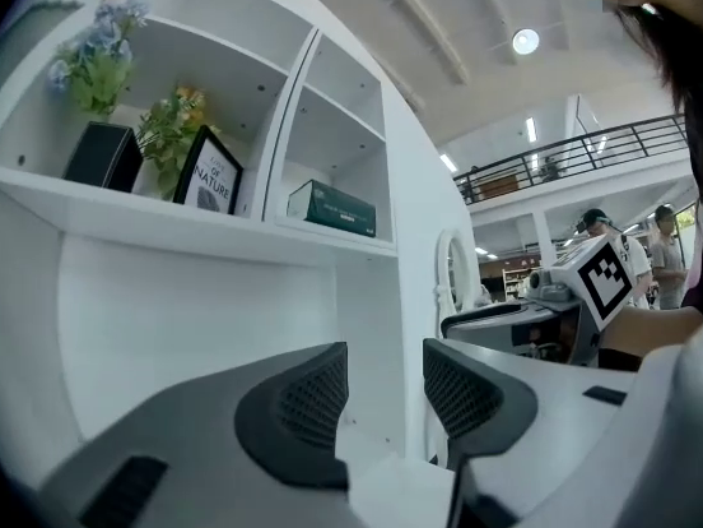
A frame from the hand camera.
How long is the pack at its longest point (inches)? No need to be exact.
7 in
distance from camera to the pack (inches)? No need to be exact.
13 in
